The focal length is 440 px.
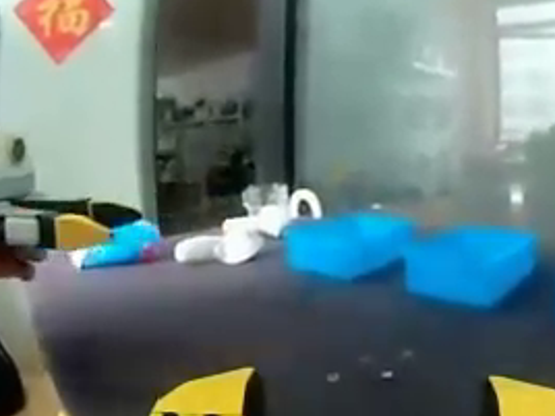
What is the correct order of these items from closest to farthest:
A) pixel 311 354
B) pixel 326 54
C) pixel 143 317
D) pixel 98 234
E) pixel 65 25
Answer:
pixel 98 234 → pixel 311 354 → pixel 143 317 → pixel 326 54 → pixel 65 25

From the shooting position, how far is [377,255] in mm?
581

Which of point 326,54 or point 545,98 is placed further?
point 326,54

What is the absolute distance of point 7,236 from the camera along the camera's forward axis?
0.316 meters

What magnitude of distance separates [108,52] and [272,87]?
39.60 inches

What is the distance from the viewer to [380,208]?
92.3 cm

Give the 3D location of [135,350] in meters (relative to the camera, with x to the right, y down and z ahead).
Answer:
(-0.132, 0.127, 0.367)

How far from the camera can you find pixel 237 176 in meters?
1.493

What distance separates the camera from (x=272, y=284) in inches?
21.40

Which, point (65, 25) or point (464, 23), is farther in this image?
point (65, 25)

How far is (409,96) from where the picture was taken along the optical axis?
0.825 metres

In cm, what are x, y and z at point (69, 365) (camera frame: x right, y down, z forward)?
(-18.5, 13.4, 33.1)

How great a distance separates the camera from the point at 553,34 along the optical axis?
22.71 inches

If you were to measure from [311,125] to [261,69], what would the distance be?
202 mm

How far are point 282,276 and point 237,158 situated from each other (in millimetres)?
943

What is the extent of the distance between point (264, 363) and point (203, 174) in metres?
1.354

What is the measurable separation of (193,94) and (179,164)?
11.87 inches

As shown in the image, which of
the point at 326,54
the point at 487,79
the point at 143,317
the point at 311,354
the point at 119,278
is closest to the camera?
the point at 311,354

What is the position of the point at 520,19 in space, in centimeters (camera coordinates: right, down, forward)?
(40.5, -32.5, 61.7)

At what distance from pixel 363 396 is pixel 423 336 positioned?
11.3 cm

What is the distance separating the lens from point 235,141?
1459mm

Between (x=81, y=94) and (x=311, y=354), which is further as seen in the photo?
(x=81, y=94)

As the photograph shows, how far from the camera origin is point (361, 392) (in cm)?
28.8
